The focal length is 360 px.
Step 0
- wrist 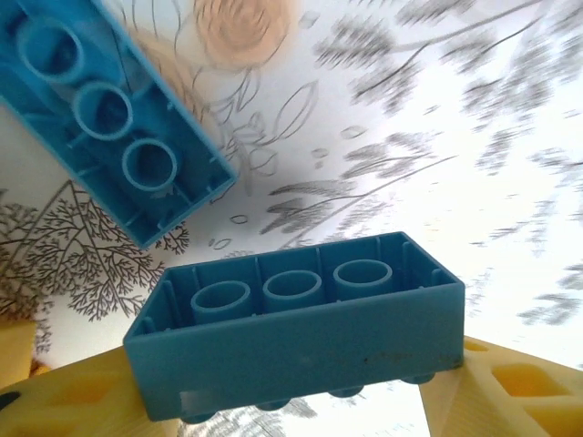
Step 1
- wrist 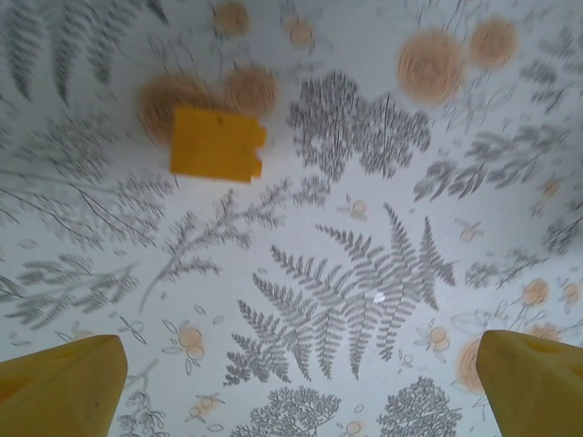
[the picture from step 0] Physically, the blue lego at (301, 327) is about 63 millimeters in length.
